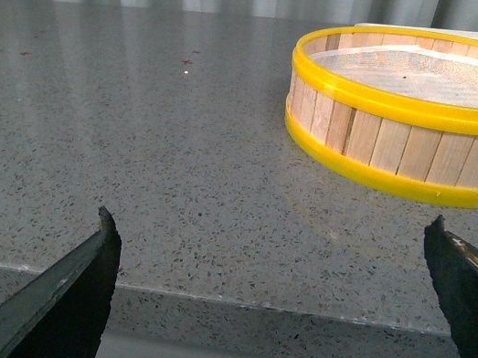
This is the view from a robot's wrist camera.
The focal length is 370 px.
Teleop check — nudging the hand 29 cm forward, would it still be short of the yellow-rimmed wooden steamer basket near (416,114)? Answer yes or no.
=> No.
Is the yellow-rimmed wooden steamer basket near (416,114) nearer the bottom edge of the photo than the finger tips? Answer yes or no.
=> No.
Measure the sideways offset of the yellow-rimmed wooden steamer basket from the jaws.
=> Right 9.7 cm.
